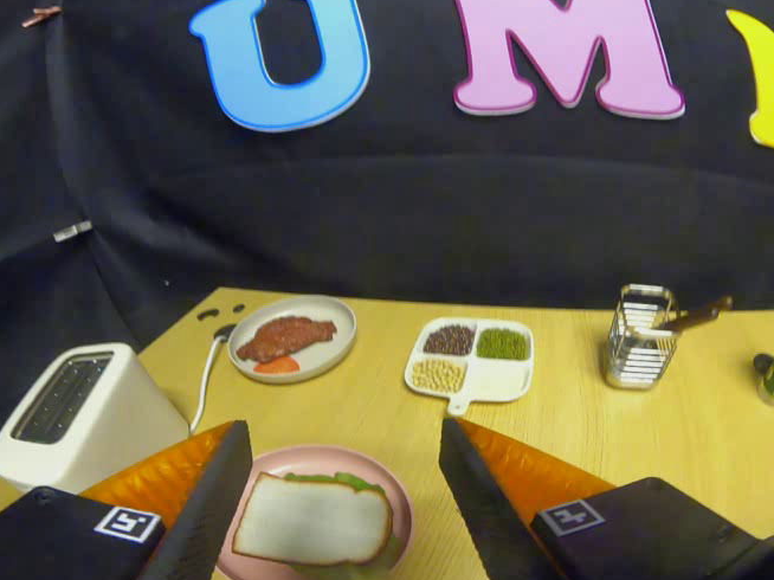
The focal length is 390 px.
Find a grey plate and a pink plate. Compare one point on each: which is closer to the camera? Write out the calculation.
Grey plate: at (340, 309), depth ≈ 59.2 cm
Pink plate: at (399, 516), depth ≈ 27.0 cm
Comparison: 27.0 < 59.2
Closer: pink plate
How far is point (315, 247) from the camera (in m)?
0.68
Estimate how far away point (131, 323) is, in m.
0.89
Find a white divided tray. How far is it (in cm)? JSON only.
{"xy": [470, 360], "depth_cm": 44.7}
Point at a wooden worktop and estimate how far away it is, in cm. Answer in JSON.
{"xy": [647, 427], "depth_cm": 29.2}
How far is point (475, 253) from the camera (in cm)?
56.6
